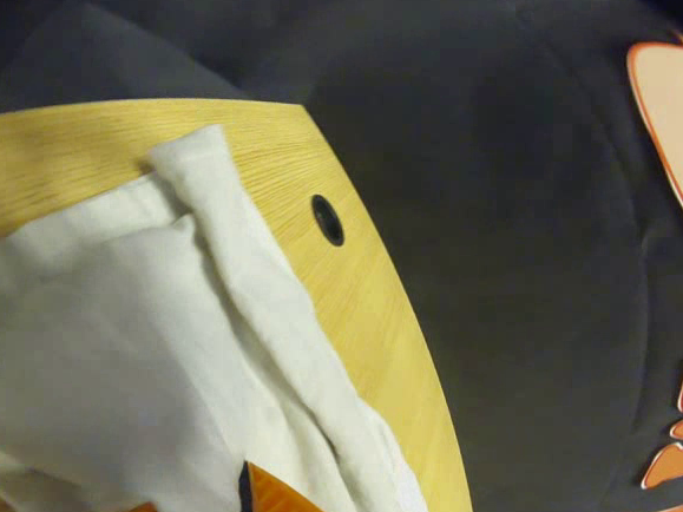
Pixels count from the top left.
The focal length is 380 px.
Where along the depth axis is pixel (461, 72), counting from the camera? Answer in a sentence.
The camera depth at pixel (461, 72) is 39.1 cm.

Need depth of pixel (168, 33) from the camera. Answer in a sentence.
Along the camera's viewing axis, pixel (168, 33) is 43.9 cm out.

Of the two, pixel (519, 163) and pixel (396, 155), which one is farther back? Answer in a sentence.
As for pixel (519, 163) and pixel (396, 155), the farther away is pixel (396, 155).

